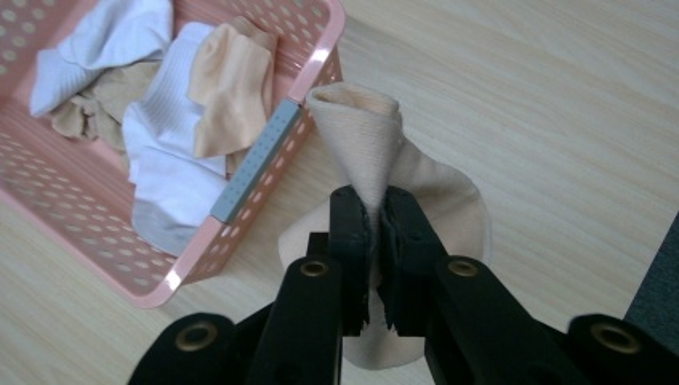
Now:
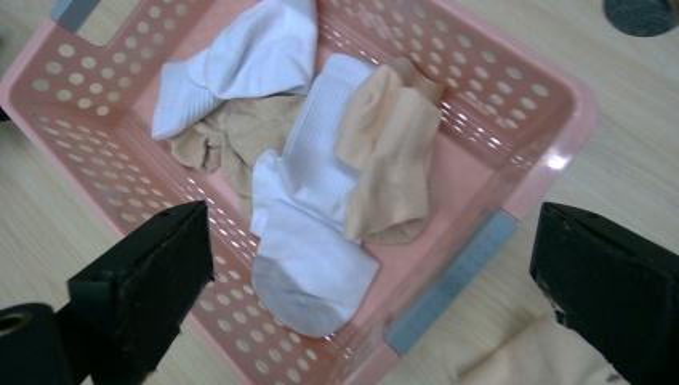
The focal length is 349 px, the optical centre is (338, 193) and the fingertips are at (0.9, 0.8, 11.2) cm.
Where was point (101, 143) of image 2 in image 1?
out of view
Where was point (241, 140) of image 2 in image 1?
[111, 102]
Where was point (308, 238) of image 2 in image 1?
[178, 176]
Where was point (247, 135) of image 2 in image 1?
[116, 97]
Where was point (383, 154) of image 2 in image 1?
[222, 90]
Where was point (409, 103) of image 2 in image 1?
[239, 46]
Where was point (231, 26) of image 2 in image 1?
[93, 8]
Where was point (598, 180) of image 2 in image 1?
[406, 92]
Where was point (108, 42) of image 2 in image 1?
out of view
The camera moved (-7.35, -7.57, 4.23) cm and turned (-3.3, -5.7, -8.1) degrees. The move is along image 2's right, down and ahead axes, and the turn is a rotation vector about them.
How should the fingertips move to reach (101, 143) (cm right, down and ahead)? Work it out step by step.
Same point in image 1: out of view, so can't triangulate
Estimated depth: about 26.7 cm
Right of the camera: about -18.3 cm
Down from the camera: about -3.9 cm
Offset = (right, down, depth) - fingertips = (-18.3, -3.9, 26.7) - (0.9, 0.8, 11.2) = (-19.2, -4.7, 15.5) cm
Between the fingers? no
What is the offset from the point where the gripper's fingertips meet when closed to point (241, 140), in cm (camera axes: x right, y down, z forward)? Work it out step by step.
Same point in image 1: (111, 102)
Lens distortion: small
Corrected for the turn = (111, 102) rotated by (3.3, 5.7, 8.1) degrees = (169, 58)
Parallax in y = 58 - 140 = -82 px
Pixels from centre = 58 - 193 = -135 px
Depth = (focal length * move down - pixels from centre * move ahead) / parallax = (349 * (-7.57) - (-135) * 4.23) / (-82) = (-2641.93 - (-571.05)) / (-82) = -2070.88 / (-82) = 25.3 cm
Right of the camera = (x - centre x) * depth / focal length = (241 - 338) * 25.3 / 349 = -7.0 cm
Down from the camera = (y - centre y) * depth / focal length = (140 - 193) * 25.3 / 349 = -3.8 cm
Offset = (right, down, depth) - fingertips = (-7.0, -3.8, 25.3) - (0.9, 0.8, 11.2) = (-7.9, -4.6, 14.1) cm
Between the fingers? no
